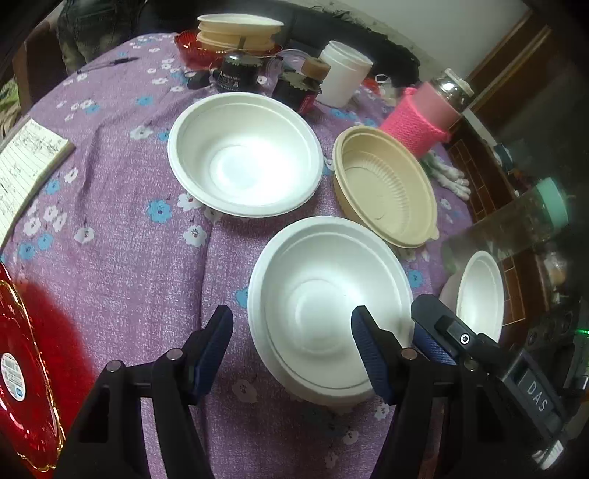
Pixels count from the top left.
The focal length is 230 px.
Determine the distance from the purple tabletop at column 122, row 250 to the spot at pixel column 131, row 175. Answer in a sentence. A straight line from the purple tabletop at column 122, row 250 to the spot at pixel column 131, row 175 would be 7.5 cm long.
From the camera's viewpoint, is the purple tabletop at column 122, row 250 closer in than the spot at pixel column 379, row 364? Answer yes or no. no
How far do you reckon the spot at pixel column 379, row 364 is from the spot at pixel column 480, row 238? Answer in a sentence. Measured in 3D, the distance from the spot at pixel column 379, row 364 to the spot at pixel column 480, row 238 is 27.5 cm.
